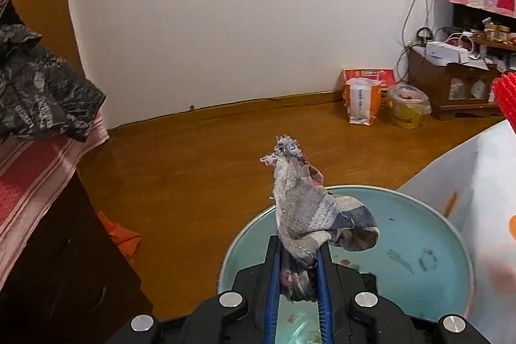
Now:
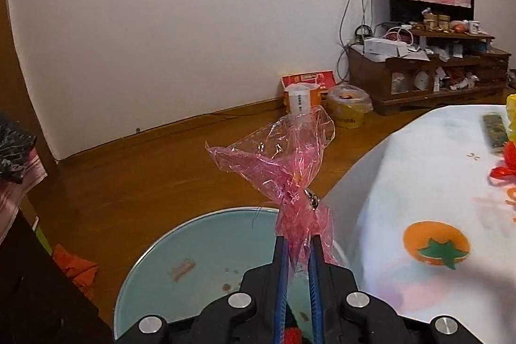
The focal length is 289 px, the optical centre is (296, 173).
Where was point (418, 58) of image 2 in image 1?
[477, 66]
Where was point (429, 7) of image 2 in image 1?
[490, 17]
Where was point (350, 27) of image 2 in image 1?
[413, 28]
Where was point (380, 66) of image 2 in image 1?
[441, 70]
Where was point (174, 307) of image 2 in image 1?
hidden
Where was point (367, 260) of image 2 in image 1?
[479, 243]
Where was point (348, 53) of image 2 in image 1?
[409, 54]
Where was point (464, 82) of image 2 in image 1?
out of view
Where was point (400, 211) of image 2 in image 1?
[502, 203]
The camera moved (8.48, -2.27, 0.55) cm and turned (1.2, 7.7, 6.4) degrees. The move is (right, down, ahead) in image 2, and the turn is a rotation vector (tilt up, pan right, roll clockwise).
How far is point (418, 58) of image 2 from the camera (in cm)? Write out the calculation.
In image 1: (477, 66)
Lens distortion: too large to triangulate
Depth ≈ 163.7 cm
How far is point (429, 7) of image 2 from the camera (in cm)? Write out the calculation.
In image 1: (490, 17)
Lens distortion: too large to triangulate
Depth ≈ 180.1 cm
